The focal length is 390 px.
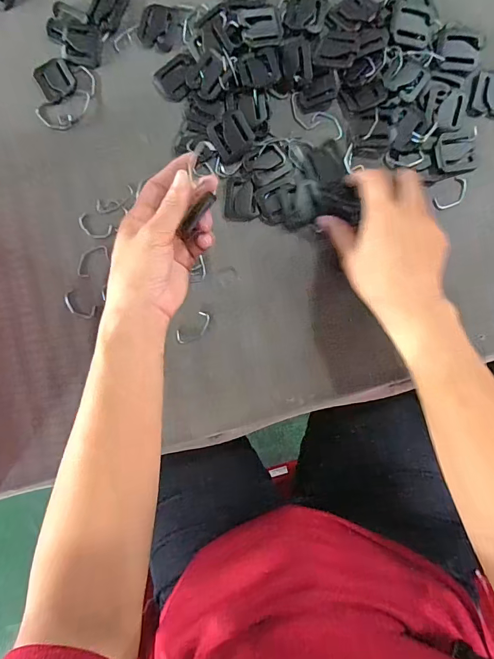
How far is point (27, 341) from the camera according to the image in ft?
1.24

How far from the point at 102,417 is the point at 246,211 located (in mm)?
217

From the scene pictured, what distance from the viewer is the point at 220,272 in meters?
0.36

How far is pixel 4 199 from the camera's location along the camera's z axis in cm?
37.7

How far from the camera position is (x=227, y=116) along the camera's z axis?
0.36 meters

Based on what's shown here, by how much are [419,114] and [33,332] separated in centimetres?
40.7

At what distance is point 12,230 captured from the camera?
1.239 feet

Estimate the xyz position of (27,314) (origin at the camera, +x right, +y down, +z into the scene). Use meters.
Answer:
(-0.212, -0.014, 0.379)

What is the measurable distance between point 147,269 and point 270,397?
160 mm

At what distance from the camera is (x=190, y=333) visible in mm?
366

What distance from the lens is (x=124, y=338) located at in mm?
278

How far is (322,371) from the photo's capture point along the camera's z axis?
363mm

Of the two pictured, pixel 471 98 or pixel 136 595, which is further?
pixel 471 98

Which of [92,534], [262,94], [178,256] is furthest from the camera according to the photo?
[262,94]

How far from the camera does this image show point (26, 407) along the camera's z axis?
1.218 ft

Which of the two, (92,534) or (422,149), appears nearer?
(92,534)

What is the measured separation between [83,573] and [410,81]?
1.509 feet

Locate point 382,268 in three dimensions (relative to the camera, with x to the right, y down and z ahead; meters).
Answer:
(0.102, -0.046, 0.296)

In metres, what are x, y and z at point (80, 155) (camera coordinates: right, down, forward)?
(-0.160, -0.168, 0.380)

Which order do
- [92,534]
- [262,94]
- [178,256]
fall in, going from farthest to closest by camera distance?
[262,94] → [178,256] → [92,534]

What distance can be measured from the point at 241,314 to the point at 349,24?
278 mm

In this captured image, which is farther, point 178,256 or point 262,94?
point 262,94

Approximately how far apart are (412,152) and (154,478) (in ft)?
1.14
